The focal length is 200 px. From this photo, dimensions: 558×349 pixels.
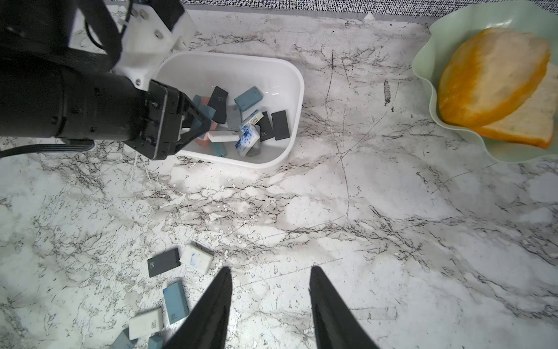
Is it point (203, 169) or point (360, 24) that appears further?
point (360, 24)

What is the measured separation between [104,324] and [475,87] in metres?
0.59

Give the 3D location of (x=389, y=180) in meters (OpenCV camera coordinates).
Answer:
(0.179, 0.016, 0.296)

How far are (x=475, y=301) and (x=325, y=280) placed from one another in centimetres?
30.3

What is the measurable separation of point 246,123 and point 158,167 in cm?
17.7

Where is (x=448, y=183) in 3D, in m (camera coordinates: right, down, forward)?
(0.257, 0.020, 0.284)

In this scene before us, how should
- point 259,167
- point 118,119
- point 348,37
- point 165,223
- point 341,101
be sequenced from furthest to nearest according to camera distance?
point 348,37 → point 341,101 → point 165,223 → point 259,167 → point 118,119

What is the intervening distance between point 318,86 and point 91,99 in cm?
32.0

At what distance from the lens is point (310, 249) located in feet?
0.93

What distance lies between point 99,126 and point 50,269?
0.34 metres

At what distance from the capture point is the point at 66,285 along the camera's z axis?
1.023 ft

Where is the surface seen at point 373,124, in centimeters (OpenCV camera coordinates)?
(16.8, -7.0, 32.5)

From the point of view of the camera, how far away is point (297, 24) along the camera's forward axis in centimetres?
40.7

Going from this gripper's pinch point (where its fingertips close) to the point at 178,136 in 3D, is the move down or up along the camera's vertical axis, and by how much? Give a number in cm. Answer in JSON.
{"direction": "up", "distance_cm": 8.1}

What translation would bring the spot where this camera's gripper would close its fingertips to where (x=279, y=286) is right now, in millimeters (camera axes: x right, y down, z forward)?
(10, 103, 179)

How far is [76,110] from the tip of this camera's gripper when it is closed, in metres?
0.17

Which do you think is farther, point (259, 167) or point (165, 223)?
point (165, 223)

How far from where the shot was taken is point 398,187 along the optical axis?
292mm

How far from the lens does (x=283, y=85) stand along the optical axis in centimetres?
33.2

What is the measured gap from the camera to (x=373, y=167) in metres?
0.30

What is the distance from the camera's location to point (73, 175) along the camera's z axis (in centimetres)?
37.0

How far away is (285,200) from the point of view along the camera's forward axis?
30.7 cm

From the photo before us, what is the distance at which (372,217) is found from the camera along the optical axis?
0.28 meters

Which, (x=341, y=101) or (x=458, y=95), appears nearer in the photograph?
(x=458, y=95)

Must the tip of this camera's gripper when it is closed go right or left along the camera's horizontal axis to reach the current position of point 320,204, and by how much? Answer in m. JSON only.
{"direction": "right", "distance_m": 0.073}

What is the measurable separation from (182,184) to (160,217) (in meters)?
0.06

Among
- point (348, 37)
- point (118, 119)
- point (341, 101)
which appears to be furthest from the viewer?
point (348, 37)
